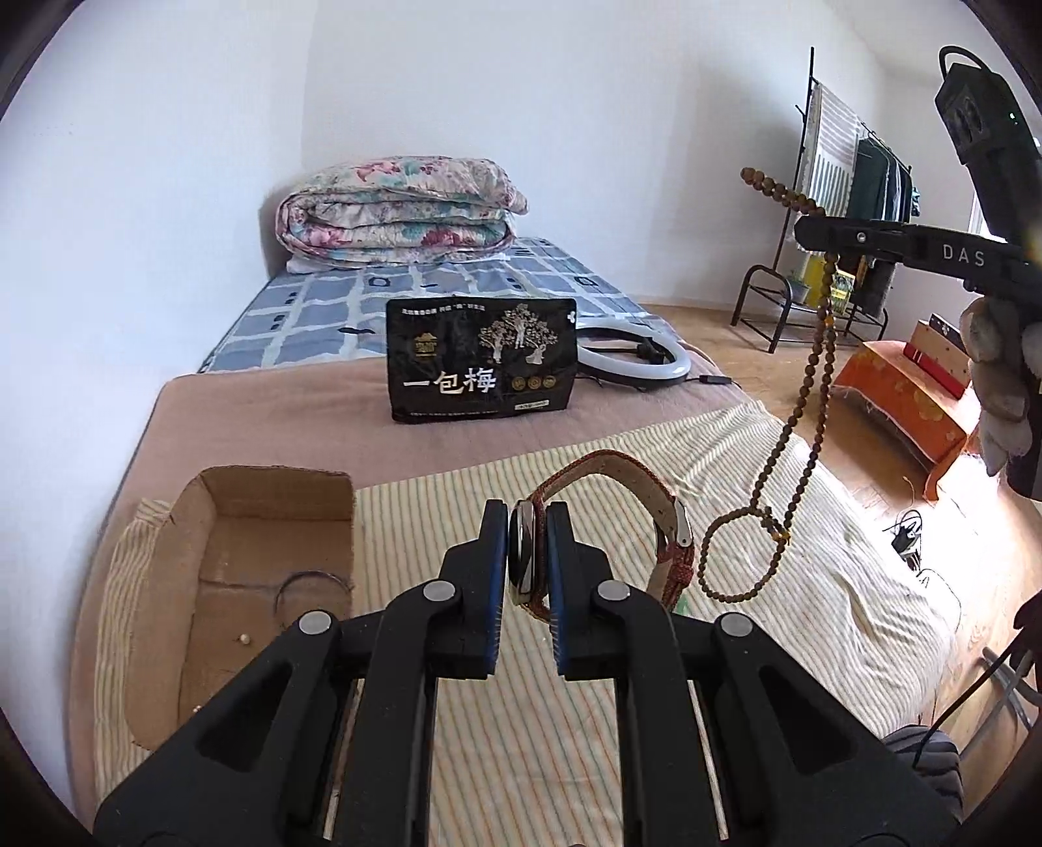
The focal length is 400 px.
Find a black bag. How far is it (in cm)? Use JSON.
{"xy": [482, 361], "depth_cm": 47.9}
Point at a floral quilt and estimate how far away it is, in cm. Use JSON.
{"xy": [398, 212], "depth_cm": 100.8}
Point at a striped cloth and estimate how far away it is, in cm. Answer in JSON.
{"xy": [508, 750], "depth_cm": 20.1}
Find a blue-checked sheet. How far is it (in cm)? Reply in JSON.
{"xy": [338, 314], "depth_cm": 76.4}
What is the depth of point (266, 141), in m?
0.760
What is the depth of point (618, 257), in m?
1.800
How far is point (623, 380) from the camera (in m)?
0.590
